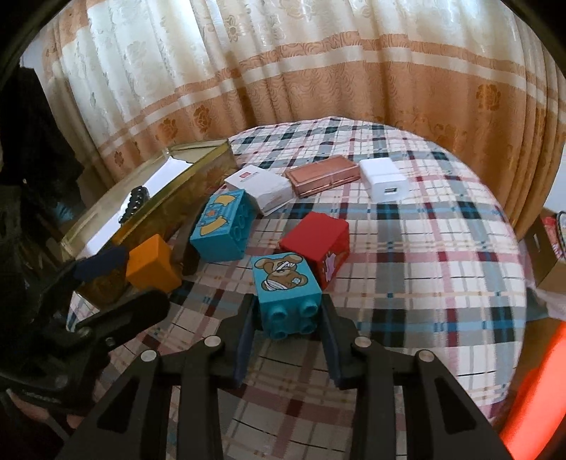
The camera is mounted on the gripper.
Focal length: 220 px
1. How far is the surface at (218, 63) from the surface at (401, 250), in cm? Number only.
55
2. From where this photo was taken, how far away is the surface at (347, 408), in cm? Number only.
8
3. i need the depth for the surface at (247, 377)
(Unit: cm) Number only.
11
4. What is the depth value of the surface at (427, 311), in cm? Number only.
10
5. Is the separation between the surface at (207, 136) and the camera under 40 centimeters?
No
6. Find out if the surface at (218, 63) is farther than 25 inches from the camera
No
